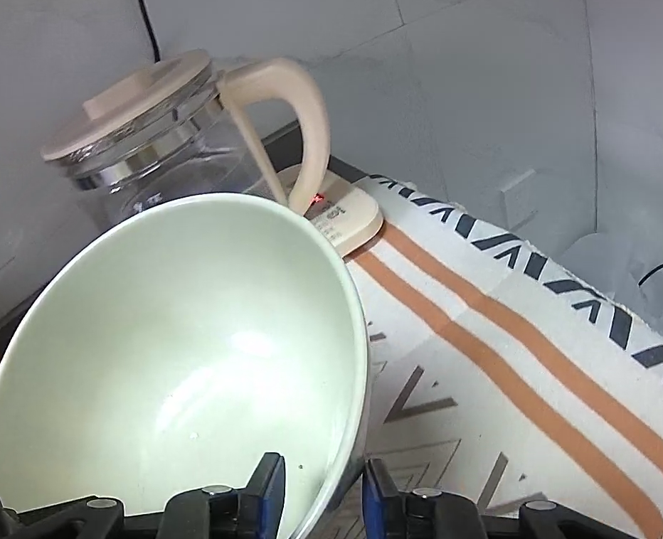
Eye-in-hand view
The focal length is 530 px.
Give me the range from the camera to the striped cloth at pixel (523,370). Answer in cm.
Roughly 31.3 centimeters
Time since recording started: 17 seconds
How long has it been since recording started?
It has been 17 seconds since recording started.
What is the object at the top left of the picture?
It is a clear glass kettle with a beige lid and handle.
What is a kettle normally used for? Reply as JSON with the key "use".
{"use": "heating water"}
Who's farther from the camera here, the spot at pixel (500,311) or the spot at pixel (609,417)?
The spot at pixel (500,311)
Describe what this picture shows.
A robot gripper is at the rim of a pale green bowl, with a glass kettle behind it and a patterned cloth with orange stripes to the right.
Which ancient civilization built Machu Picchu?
The Inca
